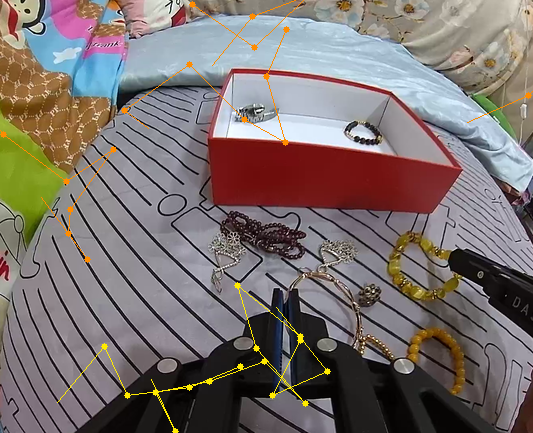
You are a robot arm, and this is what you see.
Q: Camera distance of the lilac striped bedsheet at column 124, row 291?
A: Depth: 5.9 inches.
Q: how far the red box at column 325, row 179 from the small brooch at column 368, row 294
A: Straight line: 3.7 inches.
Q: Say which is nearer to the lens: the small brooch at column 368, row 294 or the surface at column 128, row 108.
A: The closer one is the small brooch at column 368, row 294.
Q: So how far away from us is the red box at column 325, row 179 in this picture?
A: Somewhere near 7.5 inches.
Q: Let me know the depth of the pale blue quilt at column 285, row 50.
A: It's roughly 18.8 inches from the lens.
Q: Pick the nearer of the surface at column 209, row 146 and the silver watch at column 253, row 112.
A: That would be the surface at column 209, row 146.
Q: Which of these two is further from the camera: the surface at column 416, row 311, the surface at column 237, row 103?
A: The surface at column 237, row 103 is deeper.
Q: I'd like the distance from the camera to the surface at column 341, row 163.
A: 6.9 inches or so.
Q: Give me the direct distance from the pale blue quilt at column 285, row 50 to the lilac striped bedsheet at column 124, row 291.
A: Estimated: 22.1 inches.
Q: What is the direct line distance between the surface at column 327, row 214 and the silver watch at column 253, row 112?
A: About 6.9 inches.
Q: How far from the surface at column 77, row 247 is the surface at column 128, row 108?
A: My estimate is 10.0 inches.
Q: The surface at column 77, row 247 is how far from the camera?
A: It's 6.5 inches away.
